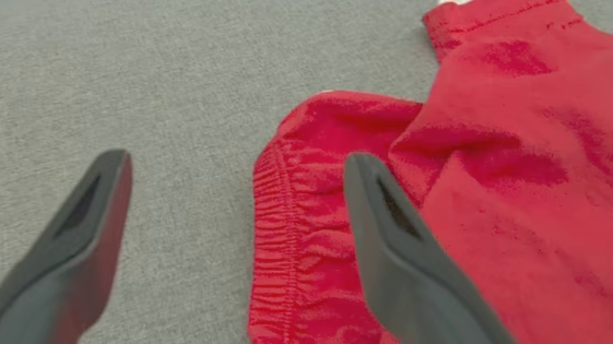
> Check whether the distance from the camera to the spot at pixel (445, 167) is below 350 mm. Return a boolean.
True
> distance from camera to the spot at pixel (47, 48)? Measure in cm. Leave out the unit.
31.3
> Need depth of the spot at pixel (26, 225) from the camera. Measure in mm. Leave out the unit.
233
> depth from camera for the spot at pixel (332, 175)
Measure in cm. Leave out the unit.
22.1
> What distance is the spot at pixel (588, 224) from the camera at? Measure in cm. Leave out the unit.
20.8
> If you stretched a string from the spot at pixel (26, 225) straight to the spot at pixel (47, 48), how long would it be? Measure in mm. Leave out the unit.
135
